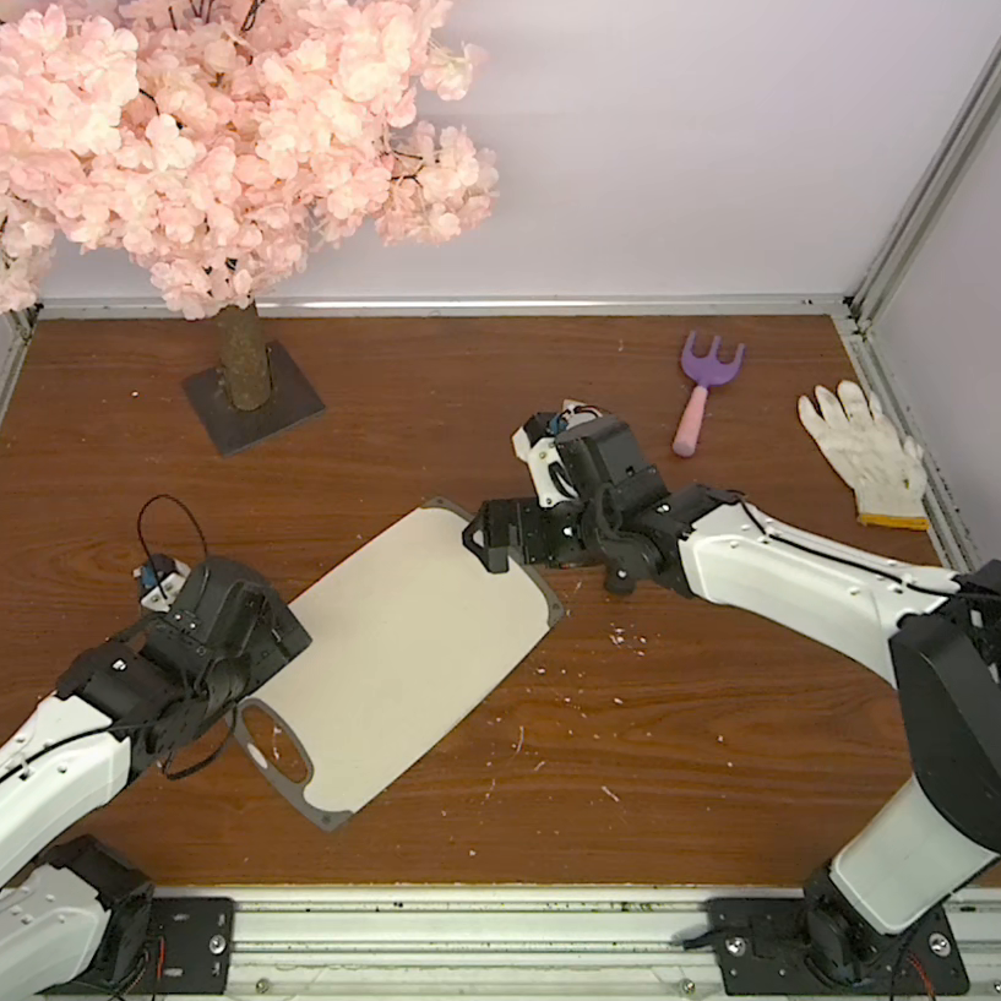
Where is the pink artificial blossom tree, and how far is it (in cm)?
(244, 96), 77.6 cm
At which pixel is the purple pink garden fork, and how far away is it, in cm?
(707, 371), 114.7 cm
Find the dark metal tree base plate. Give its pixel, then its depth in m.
(290, 400), 1.141 m
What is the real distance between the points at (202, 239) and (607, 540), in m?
0.423
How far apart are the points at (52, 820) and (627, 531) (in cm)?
44.1
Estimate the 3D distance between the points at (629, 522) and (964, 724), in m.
0.271
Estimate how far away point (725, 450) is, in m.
1.081
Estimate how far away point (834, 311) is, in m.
1.263
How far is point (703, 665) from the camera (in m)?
0.909
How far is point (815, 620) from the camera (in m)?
0.555
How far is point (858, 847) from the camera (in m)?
0.623
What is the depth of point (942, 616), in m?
0.496
